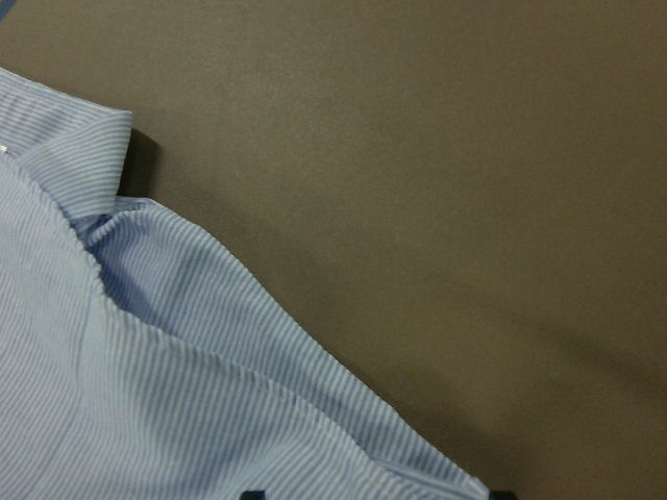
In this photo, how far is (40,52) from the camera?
0.260 metres

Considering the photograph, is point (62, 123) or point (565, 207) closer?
point (565, 207)

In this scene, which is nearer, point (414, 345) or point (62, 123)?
point (414, 345)

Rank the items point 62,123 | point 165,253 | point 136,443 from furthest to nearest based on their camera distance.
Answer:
1. point 62,123
2. point 165,253
3. point 136,443

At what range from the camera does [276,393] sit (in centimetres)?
17.5

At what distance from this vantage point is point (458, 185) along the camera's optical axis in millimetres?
183

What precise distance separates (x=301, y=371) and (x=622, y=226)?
0.406 ft

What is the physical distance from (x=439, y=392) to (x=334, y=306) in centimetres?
4.9

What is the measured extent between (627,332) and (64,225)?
21.6 centimetres

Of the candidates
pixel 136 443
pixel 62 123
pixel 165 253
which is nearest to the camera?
pixel 136 443

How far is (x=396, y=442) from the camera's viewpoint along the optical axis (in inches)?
6.51

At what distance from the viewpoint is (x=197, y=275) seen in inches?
7.85

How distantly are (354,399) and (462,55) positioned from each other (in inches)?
5.57

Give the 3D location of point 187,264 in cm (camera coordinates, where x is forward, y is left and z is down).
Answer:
(20.0, 6.1, 0.6)

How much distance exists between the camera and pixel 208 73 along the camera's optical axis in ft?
0.745

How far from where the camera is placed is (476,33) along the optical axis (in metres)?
0.196

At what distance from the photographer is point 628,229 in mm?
164

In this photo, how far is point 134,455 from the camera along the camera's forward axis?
0.178m

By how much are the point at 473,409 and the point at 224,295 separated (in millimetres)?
104

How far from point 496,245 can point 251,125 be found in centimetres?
11.6

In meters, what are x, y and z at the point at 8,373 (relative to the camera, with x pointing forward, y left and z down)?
(0.207, 0.140, 0.054)

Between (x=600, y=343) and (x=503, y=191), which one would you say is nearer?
(x=600, y=343)

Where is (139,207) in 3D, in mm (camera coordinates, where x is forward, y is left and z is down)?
(215, 87, -18)
